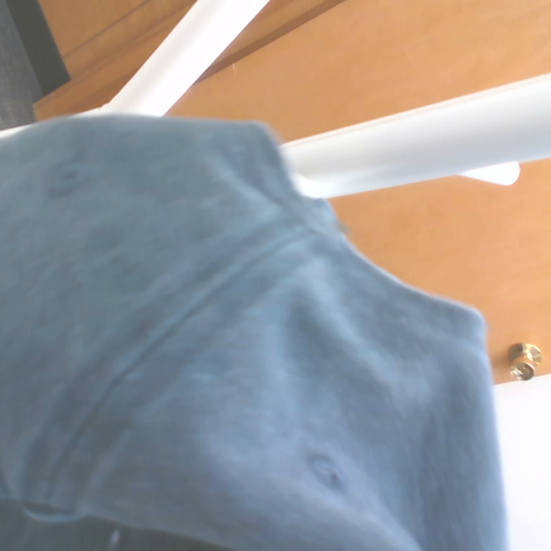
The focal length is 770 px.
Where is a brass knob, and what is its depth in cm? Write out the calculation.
Location: (523, 355)
Endpoints: (524, 344), (524, 379)
Apparent size = 379 - 344 = 35 px
True size ≈ 5.9 cm
Distance from the camera = focal length × true size / apparent size = 770 × 5.9 / 35 = 129.8 cm
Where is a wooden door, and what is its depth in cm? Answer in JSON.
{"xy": [419, 247], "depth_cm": 131.6}
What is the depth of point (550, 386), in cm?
121.2
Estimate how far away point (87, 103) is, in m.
1.836
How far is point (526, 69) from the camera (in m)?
1.150
